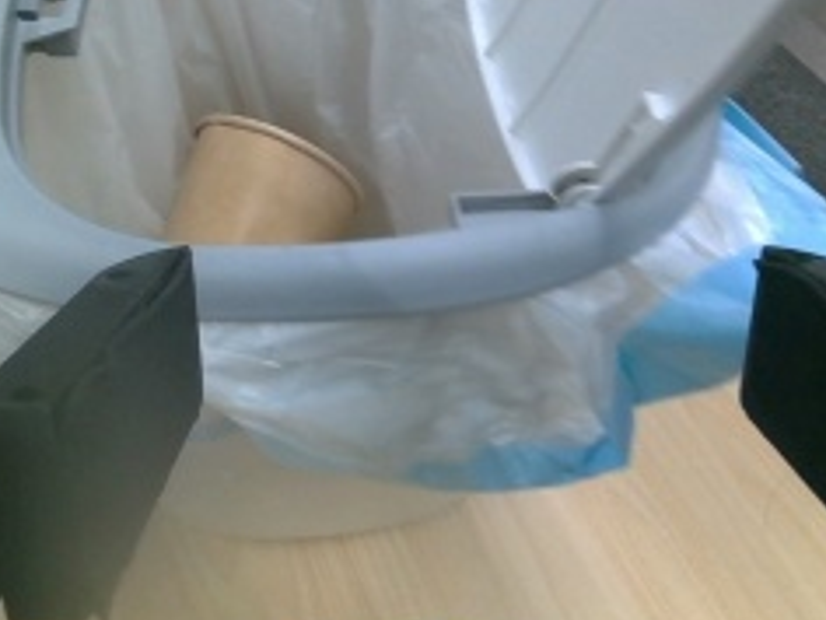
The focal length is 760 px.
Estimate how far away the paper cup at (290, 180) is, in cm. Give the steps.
Real size ≈ 6.7 cm
Edge pixels: (183, 180), (355, 180)
Size in pixels = 355 − 183 = 172 px
Depth = focal length × real size / size in pixels = 760 × 6.7 / 172 = 29.6 cm
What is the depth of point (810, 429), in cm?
8.3
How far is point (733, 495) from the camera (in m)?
0.386
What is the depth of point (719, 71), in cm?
12.9
